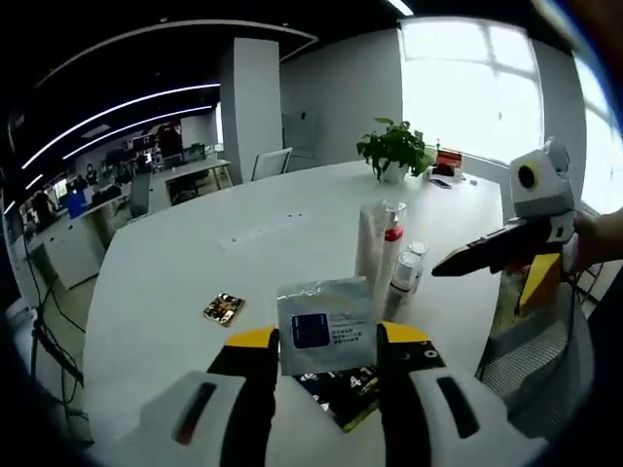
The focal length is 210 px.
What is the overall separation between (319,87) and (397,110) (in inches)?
54.51

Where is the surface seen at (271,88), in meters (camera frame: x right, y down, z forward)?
(-0.644, -2.095, 2.386)

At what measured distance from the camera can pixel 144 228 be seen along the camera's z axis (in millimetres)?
648

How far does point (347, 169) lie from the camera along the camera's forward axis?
128.9 cm

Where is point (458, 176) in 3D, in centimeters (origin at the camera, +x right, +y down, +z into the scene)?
(98.0, -38.3, 111.4)

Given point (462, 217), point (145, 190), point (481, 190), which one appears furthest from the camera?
point (145, 190)

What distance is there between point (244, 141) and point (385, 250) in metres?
2.77

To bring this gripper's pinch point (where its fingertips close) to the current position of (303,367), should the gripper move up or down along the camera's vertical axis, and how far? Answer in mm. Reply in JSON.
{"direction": "down", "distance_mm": 30}

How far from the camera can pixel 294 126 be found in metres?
3.31

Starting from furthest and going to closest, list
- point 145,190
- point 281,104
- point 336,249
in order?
1. point 281,104
2. point 145,190
3. point 336,249

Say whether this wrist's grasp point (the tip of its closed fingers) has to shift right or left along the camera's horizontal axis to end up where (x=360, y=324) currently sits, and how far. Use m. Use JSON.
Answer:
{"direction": "right", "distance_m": 0.030}

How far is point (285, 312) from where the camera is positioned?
0.397 feet

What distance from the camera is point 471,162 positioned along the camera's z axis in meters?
1.65

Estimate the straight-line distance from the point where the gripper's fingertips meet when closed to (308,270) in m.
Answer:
0.29

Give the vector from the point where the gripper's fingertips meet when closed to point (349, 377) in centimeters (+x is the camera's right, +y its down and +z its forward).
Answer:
(4.6, 13.3, 8.5)

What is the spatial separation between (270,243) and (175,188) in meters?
3.31

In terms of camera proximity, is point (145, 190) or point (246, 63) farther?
point (246, 63)

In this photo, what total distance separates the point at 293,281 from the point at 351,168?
3.669 feet

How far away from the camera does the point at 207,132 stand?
4695 millimetres

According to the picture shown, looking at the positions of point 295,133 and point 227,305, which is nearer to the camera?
point 227,305

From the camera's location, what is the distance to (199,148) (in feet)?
10.66

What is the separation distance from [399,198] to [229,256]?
664mm

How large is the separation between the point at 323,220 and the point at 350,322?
51.5cm

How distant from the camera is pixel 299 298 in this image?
12.7 cm

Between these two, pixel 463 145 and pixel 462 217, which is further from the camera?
pixel 463 145

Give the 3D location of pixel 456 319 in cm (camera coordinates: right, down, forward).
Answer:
(23.9, 14.8, 26.5)

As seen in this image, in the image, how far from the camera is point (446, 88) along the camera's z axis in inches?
59.39
